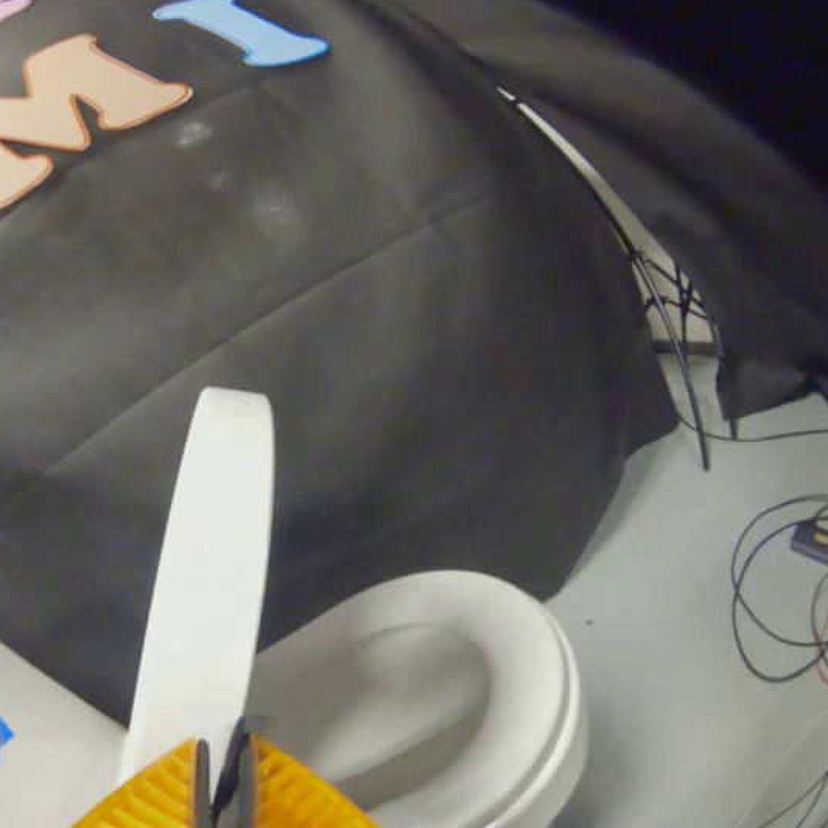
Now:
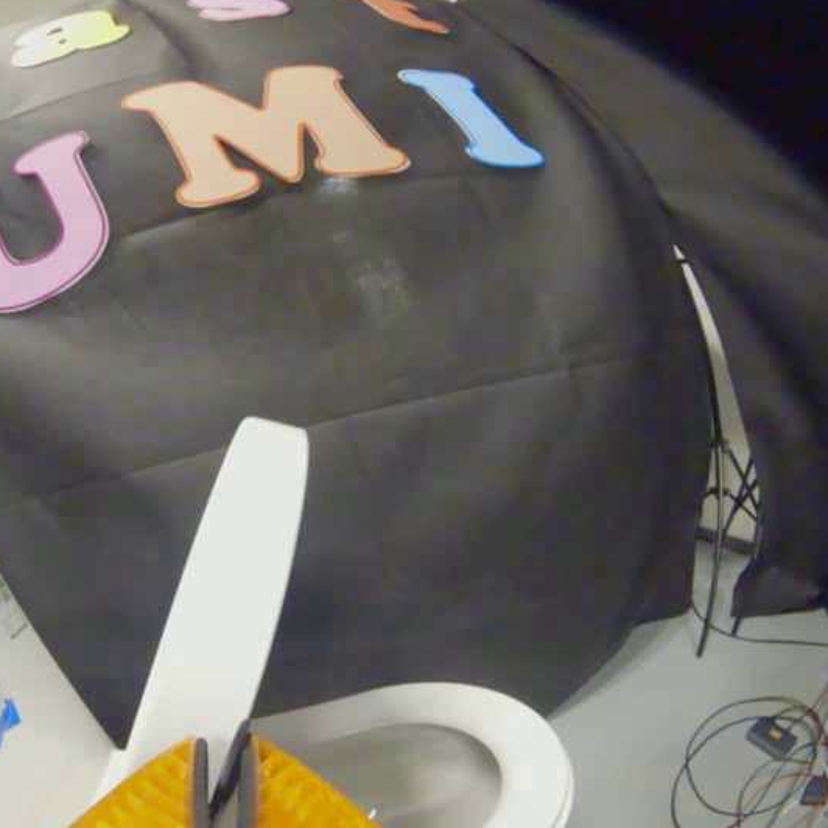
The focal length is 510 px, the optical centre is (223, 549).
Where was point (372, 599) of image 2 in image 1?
[334, 512]
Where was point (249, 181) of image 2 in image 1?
[42, 164]
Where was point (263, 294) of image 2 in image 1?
[96, 260]
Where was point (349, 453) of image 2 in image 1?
[244, 377]
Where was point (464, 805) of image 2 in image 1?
[475, 701]
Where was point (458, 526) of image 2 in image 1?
[387, 414]
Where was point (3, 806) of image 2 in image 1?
[16, 814]
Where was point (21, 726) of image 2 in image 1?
[14, 738]
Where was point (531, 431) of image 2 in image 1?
[421, 297]
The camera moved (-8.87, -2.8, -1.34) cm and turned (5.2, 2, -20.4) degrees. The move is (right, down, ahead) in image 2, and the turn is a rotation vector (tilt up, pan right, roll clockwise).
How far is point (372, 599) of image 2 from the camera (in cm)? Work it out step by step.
Match in image 1: (334, 512)
Lens distortion: too large to triangulate
Estimated depth: about 73.6 cm
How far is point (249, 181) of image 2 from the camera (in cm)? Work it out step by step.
Match in image 1: (42, 164)
Lens distortion: too large to triangulate
Estimated depth: about 53.8 cm
